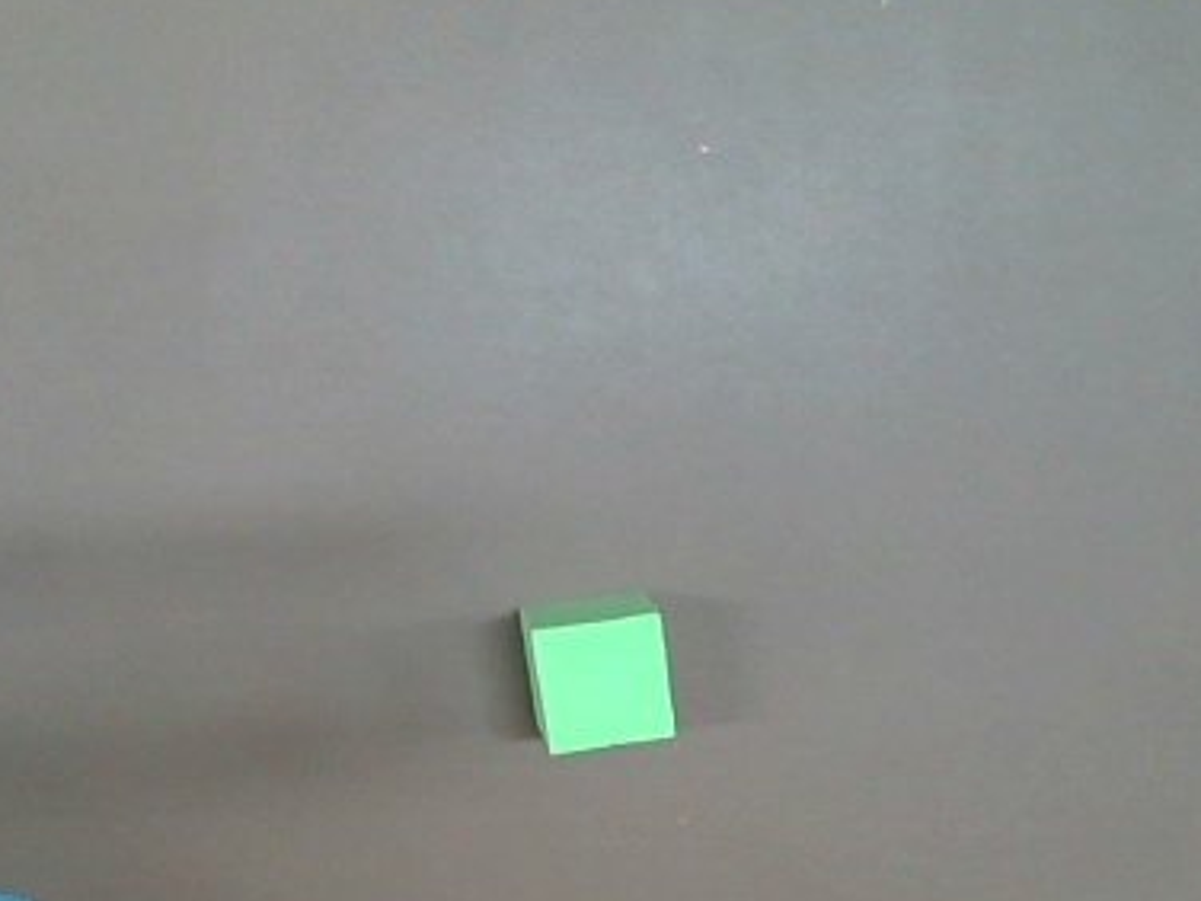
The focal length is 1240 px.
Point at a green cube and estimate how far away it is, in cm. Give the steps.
Location: (595, 653)
Edges: (589, 601), (610, 747)
Apparent size = √((610 - 589)² + (747 - 601)²) = 148 px
Real size ≈ 6.8 cm
Distance from the camera = focal length · real size / apparent size = 1240 · 6.8 / 148 = 57.0 cm
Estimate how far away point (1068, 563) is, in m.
0.610
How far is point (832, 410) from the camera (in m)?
0.593
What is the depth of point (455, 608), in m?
0.612
